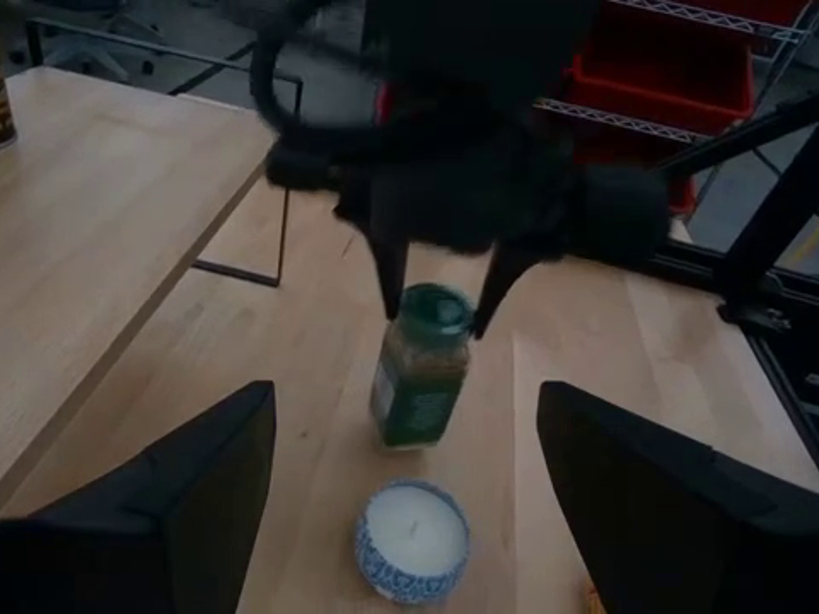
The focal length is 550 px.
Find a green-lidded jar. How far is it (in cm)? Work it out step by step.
Position in the image: (425, 347)
Endpoints: (381, 358), (462, 378)
Apparent span = sqrt((462 - 381)^2 + (378 - 358)^2) = 83 px
Actual span ≈ 4.9 cm
Distance = focal length * actual span / apparent span = 550 * 4.9 / 83 = 32.5 cm
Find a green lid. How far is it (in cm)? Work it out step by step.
Position in the image: (435, 309)
Endpoints: (399, 309), (472, 321)
Apparent span = sqrt((472 - 399)^2 + (321 - 309)^2) = 74 px
Actual span ≈ 4.0 cm
Distance = focal length * actual span / apparent span = 550 * 4.0 / 74 = 29.7 cm
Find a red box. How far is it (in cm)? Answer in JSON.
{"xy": [664, 74], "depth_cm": 181.8}
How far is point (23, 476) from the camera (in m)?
0.166
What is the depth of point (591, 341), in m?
0.513
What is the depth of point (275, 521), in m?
0.321
